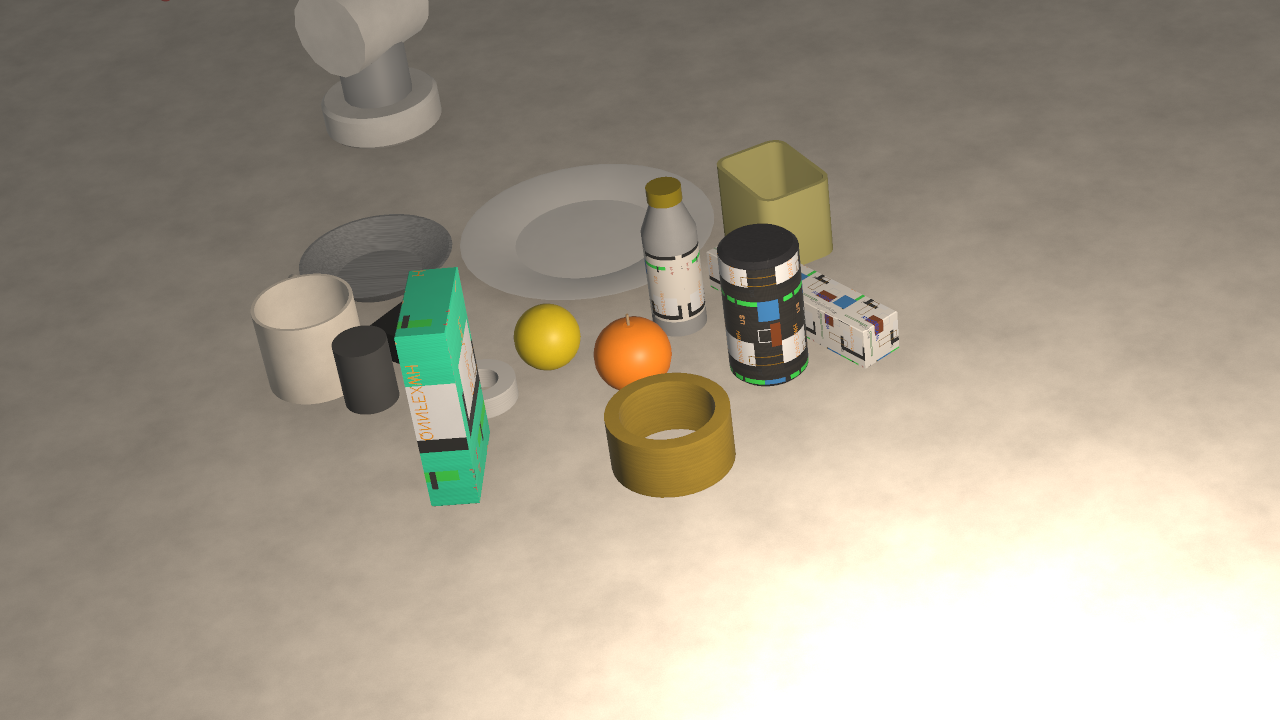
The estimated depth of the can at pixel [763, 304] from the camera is six feet.
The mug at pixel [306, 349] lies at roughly six feet from the camera.
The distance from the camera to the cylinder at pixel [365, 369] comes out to six feet.
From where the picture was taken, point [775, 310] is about six feet away.
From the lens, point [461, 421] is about five feet away.
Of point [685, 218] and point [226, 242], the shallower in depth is point [685, 218].
